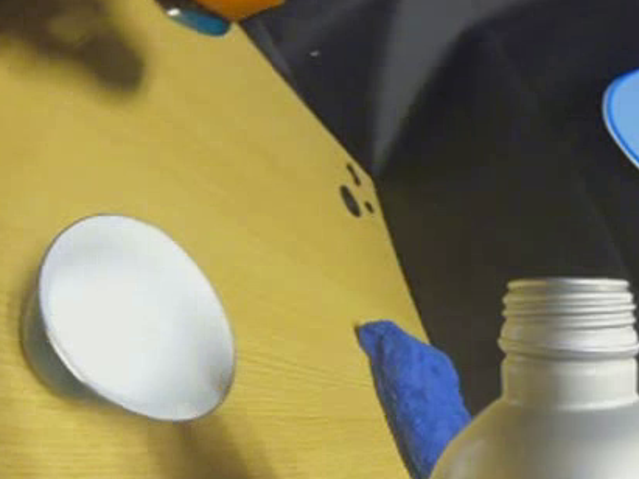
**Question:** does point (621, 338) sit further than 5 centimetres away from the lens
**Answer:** Yes.

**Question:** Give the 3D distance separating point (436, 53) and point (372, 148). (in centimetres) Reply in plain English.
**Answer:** Around 16.2 centimetres.

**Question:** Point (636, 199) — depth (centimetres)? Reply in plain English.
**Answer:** Roughly 45.3 centimetres.

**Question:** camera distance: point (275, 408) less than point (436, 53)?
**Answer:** Yes.

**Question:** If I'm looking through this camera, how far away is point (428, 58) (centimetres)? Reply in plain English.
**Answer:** Somewhere near 59.4 centimetres.

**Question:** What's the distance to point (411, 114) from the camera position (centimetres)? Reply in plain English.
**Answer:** 62.7 centimetres.

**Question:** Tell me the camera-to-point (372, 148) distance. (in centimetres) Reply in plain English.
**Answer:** The depth is 66.3 centimetres.

